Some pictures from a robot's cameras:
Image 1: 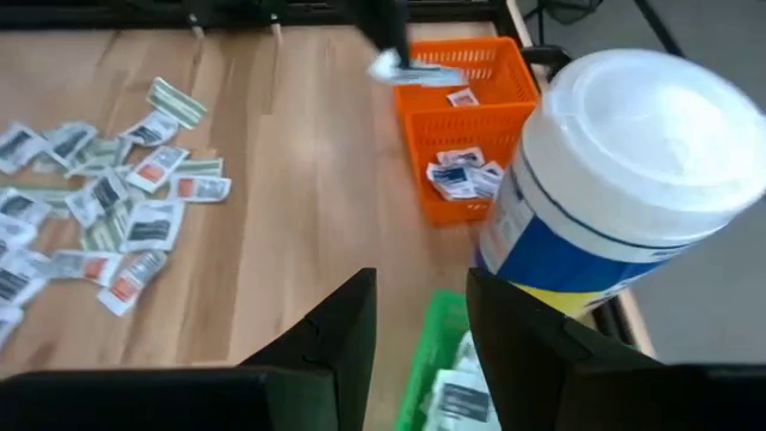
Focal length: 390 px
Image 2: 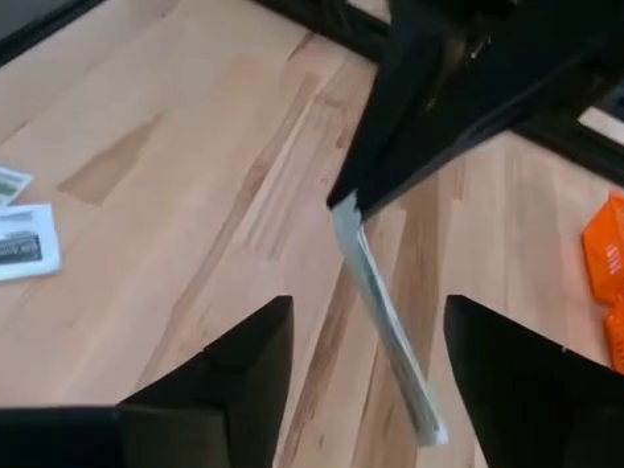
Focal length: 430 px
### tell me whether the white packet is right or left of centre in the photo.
Left

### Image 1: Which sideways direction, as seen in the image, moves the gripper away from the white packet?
Right

